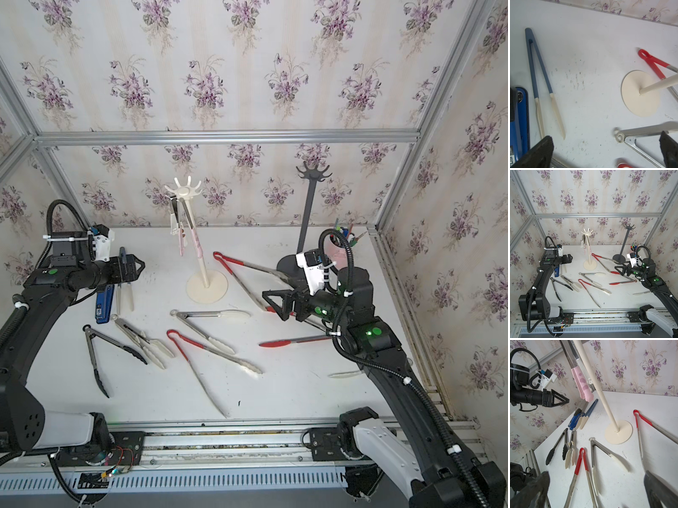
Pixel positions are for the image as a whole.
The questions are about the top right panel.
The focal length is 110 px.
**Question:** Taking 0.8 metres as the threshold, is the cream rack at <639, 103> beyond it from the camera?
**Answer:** no

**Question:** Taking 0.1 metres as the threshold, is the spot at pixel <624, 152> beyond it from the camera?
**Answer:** yes

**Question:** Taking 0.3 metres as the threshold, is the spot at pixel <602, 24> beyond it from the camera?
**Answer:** yes

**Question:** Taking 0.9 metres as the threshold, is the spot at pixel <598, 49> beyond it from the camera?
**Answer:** no

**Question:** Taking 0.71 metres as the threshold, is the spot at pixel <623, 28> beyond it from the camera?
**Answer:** no

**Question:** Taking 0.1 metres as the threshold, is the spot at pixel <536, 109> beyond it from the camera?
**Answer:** yes

